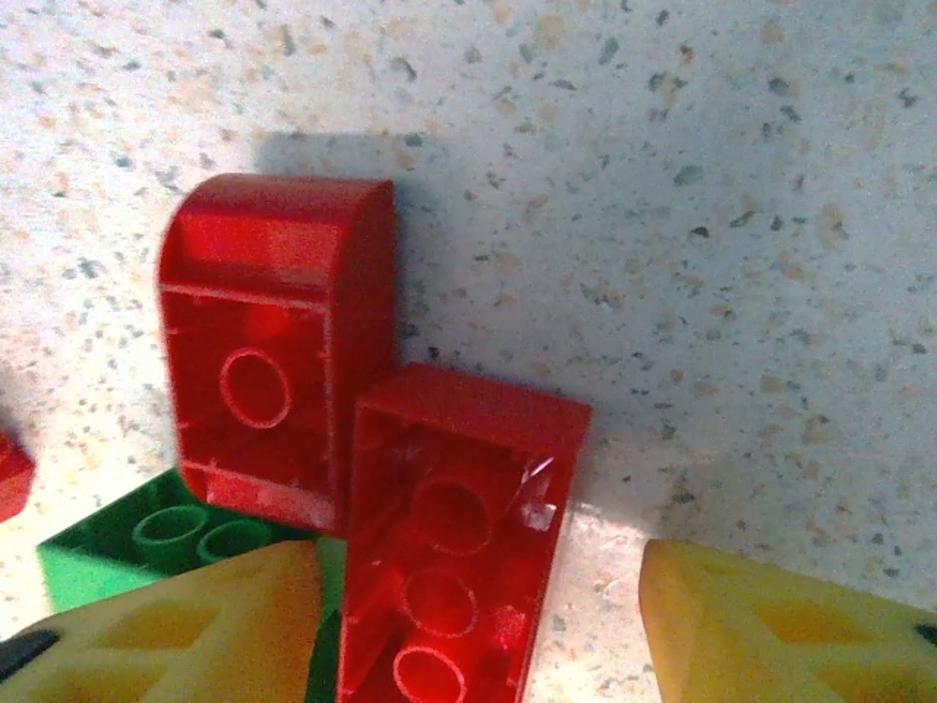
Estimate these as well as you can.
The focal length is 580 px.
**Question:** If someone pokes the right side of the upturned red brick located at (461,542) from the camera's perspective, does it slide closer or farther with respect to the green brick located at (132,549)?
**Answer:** closer

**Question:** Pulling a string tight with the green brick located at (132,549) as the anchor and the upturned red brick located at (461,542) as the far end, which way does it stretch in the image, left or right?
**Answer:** right

